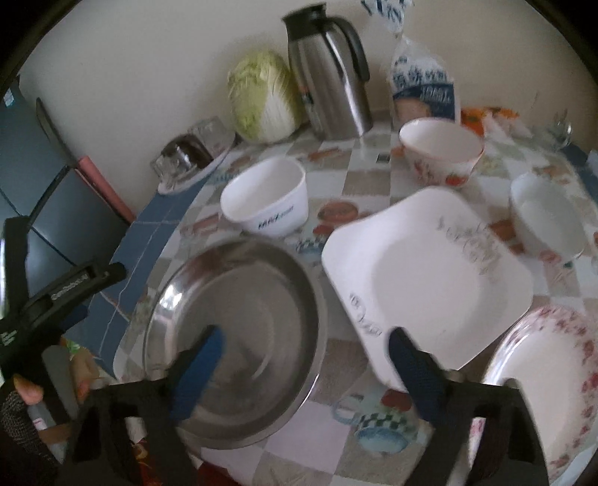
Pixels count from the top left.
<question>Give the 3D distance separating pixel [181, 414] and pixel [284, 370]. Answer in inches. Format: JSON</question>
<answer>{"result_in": 5.5}</answer>
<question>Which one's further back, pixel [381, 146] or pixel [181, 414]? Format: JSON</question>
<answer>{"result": "pixel [381, 146]"}</answer>
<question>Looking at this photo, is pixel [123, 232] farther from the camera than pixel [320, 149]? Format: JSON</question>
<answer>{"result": true}</answer>
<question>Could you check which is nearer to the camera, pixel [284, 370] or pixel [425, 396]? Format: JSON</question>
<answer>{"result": "pixel [425, 396]"}</answer>
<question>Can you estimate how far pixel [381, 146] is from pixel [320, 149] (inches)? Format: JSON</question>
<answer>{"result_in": 4.4}</answer>
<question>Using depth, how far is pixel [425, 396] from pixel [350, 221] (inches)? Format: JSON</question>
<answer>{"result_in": 9.0}</answer>
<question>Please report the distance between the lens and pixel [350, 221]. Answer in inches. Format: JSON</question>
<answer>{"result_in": 10.6}</answer>
